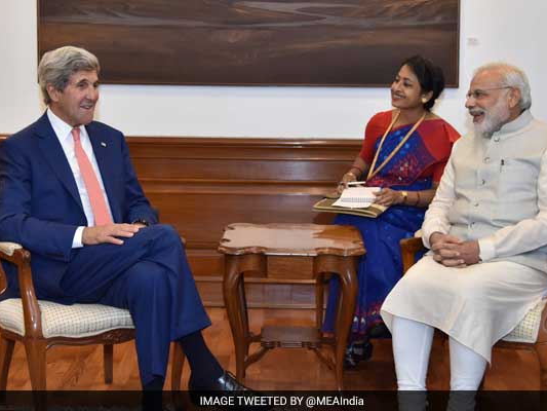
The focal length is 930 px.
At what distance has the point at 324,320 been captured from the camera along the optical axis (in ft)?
13.9

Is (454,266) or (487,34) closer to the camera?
(454,266)

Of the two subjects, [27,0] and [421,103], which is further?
[27,0]

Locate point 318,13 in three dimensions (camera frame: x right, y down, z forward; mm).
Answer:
(245, -1038, 5057)

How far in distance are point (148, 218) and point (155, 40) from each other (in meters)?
1.64

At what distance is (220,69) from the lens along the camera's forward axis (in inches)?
202

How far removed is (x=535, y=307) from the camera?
11.2ft

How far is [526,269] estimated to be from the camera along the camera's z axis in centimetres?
346

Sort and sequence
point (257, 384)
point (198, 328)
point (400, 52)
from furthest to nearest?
1. point (400, 52)
2. point (257, 384)
3. point (198, 328)

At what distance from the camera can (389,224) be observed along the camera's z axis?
4.22 meters

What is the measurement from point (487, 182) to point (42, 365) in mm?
1825

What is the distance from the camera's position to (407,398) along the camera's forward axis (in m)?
3.45

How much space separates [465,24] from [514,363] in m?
1.87

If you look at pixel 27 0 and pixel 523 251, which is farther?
pixel 27 0

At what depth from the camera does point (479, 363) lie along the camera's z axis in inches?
131

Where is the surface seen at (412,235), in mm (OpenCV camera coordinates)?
(631, 138, 4244)

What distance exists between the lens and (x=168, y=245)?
3404mm

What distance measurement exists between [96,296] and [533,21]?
9.69 feet

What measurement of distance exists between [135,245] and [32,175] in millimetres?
517

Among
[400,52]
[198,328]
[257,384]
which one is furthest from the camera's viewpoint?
[400,52]

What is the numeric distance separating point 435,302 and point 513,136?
0.76m

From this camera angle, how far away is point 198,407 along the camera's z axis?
11.9 ft

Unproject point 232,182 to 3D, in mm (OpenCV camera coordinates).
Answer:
(-234, -132, 5331)
